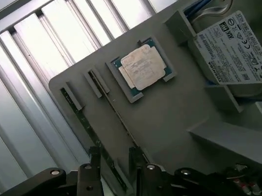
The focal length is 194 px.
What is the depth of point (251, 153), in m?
0.145
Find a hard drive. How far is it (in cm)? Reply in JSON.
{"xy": [230, 47], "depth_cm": 16.7}
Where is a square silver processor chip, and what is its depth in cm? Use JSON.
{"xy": [145, 68], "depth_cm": 22.2}
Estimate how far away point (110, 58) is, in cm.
22.7
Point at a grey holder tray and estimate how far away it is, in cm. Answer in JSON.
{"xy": [169, 115], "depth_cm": 23.7}
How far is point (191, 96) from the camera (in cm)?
23.7
